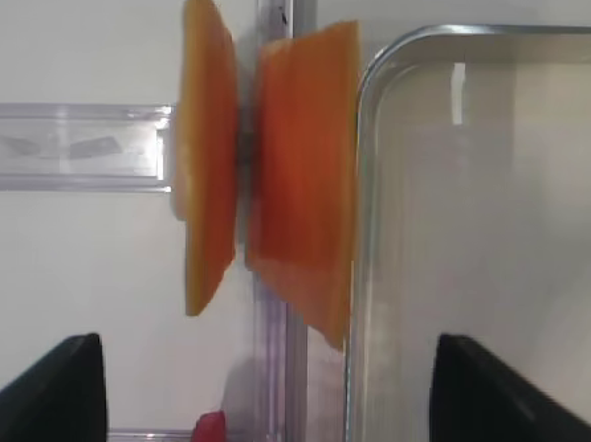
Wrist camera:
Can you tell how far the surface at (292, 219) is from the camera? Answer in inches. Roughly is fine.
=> 8
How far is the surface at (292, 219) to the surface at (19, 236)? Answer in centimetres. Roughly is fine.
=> 13
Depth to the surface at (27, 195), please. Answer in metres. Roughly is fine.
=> 0.26
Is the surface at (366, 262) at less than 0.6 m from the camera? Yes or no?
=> yes
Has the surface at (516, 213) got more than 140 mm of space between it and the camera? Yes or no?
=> yes
